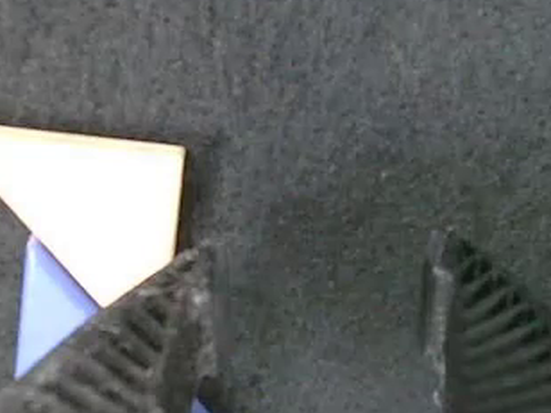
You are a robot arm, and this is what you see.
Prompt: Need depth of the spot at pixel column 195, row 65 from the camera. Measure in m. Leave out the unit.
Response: 0.125

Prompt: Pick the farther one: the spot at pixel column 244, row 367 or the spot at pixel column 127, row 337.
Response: spot at pixel column 244, row 367

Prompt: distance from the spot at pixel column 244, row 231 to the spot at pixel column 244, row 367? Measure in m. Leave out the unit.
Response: 0.025

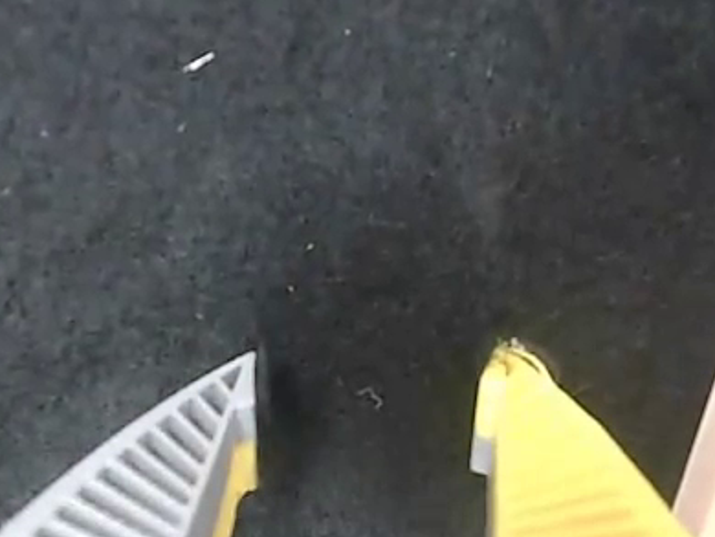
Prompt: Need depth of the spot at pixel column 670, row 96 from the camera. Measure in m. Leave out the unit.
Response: 0.121

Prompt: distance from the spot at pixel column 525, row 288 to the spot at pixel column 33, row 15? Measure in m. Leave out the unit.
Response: 0.080

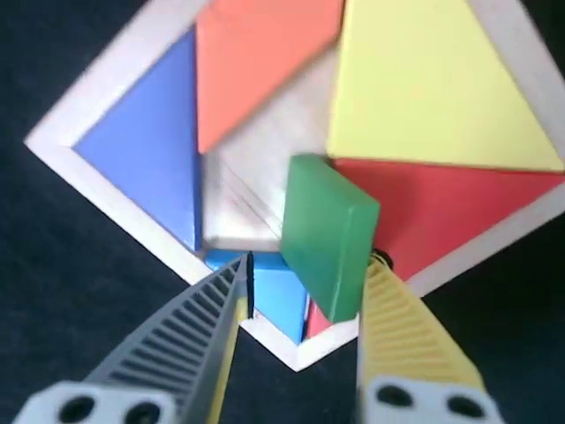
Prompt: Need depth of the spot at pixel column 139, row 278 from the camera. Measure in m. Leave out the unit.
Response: 0.141

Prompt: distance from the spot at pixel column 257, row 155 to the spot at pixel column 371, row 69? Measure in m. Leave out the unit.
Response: 0.039

